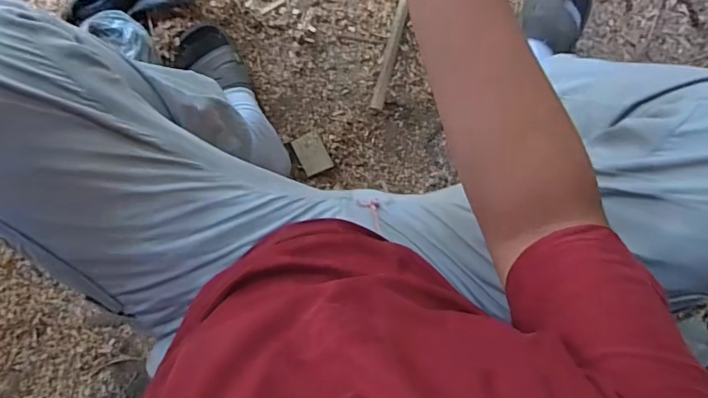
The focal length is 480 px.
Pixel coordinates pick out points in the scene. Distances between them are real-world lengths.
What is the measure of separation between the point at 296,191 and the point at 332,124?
354mm

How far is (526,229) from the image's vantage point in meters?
0.352

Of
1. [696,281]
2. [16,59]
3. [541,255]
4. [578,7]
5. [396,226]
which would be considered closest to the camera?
[541,255]

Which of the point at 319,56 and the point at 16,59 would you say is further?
the point at 319,56

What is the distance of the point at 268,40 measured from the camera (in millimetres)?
821

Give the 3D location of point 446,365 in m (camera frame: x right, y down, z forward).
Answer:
(0.050, 0.090, 0.261)

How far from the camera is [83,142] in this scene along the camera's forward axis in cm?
39.2

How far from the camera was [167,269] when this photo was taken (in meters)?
0.454

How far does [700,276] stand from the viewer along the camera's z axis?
40.1 centimetres

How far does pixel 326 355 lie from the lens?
272 mm

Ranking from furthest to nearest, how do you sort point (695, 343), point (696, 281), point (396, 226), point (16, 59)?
point (695, 343) > point (396, 226) > point (696, 281) > point (16, 59)

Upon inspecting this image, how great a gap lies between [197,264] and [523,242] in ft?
0.991

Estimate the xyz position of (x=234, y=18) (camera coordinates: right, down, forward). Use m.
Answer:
(-0.198, -0.300, 0.799)

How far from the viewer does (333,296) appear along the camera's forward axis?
32.0 centimetres

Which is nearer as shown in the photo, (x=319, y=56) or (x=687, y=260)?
(x=687, y=260)

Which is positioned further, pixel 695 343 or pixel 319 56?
pixel 695 343

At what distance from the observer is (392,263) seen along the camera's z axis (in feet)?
1.303

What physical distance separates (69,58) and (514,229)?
1.253ft

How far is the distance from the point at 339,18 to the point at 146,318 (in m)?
0.573

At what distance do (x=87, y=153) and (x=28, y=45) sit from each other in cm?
9.0

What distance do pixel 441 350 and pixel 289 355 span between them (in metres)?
0.087

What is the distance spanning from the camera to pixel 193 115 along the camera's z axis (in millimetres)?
572

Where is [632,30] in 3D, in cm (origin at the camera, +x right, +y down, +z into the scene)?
(51.8, -31.4, 89.4)
